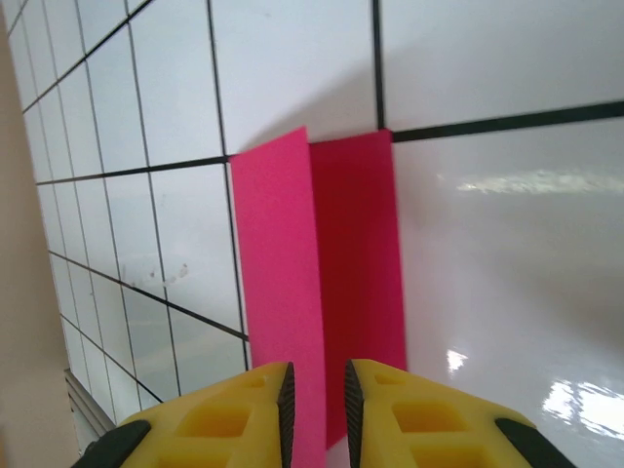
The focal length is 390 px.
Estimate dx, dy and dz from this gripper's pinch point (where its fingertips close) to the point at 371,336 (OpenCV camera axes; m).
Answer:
(0.020, 0.002, 0.050)

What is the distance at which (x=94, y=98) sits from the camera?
330 millimetres

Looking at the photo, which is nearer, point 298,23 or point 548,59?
point 548,59

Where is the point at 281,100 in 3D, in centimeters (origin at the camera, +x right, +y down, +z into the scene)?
(-1.3, -5.9, 16.6)

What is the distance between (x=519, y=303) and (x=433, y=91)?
0.224 ft

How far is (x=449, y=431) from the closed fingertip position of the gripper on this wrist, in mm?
36

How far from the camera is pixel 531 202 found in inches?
4.08

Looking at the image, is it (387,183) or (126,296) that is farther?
(126,296)

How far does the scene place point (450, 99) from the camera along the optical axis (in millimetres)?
114

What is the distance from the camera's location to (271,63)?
0.545ft

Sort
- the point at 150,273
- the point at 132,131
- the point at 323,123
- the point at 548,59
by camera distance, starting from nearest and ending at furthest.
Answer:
the point at 548,59 < the point at 323,123 < the point at 132,131 < the point at 150,273

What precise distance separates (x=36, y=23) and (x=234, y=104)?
1.247ft

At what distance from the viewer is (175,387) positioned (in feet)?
1.014

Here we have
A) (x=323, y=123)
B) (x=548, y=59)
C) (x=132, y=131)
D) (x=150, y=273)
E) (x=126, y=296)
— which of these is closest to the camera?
(x=548, y=59)

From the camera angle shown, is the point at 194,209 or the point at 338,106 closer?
the point at 338,106

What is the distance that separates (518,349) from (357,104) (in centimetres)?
9.6

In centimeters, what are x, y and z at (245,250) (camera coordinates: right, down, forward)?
(-3.2, 0.6, 18.6)

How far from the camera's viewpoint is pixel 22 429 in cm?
61.5

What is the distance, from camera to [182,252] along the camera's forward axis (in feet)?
0.845

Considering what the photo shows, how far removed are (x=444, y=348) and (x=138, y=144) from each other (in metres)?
0.250

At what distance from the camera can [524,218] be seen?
0.106 m

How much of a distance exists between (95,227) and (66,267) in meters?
0.172

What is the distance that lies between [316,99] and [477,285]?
91 mm

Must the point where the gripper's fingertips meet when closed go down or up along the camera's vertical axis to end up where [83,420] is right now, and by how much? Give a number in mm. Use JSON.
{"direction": "down", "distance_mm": 253}

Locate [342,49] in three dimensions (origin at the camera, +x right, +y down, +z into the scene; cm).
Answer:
(1.1, -6.8, 13.9)

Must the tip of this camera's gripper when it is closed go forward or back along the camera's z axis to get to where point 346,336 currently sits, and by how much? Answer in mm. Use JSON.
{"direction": "forward", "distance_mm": 50}

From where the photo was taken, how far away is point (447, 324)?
12.8 cm
